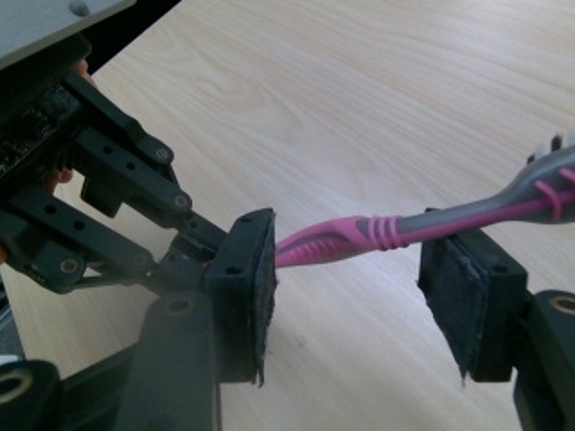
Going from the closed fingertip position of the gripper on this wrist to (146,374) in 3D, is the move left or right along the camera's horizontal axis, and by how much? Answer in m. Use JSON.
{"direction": "left", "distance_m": 0.036}

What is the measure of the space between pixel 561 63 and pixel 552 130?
0.055 meters

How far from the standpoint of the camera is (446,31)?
0.291m

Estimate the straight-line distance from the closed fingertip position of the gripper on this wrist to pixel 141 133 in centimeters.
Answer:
10.5

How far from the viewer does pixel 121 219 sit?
32.7cm

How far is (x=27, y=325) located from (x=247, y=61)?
0.925 ft

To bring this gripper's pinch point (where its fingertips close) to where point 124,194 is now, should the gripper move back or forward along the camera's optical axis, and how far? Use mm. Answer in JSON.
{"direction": "forward", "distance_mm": 59}

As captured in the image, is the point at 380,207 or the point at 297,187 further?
the point at 297,187

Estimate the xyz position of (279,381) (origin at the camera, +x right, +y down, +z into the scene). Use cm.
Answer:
(-0.4, 8.9, 21.0)

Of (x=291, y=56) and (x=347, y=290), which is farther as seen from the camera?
(x=291, y=56)

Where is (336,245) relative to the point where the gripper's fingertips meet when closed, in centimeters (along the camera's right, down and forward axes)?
(-0.2, 0.2, 0.3)

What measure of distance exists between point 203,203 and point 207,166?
3.6 cm

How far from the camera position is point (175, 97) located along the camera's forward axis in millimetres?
383

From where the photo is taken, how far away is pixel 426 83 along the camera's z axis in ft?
0.896

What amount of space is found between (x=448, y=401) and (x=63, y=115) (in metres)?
0.201

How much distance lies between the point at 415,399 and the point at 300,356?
0.206 ft

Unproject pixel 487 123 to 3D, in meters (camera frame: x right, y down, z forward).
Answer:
(0.127, -0.059, 0.239)

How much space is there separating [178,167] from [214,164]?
0.036 m

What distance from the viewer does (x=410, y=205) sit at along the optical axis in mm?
231

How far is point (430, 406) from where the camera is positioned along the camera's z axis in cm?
17.7

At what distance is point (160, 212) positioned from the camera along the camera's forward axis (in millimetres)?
171

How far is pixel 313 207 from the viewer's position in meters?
0.258

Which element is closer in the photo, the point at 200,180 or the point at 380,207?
the point at 380,207

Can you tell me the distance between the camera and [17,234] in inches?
5.00

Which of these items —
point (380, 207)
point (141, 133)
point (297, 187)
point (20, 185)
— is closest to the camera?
point (20, 185)

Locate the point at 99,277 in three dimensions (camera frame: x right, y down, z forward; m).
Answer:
(-0.067, 0.022, 0.145)

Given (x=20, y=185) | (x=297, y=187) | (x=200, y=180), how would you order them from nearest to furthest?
(x=20, y=185) → (x=297, y=187) → (x=200, y=180)
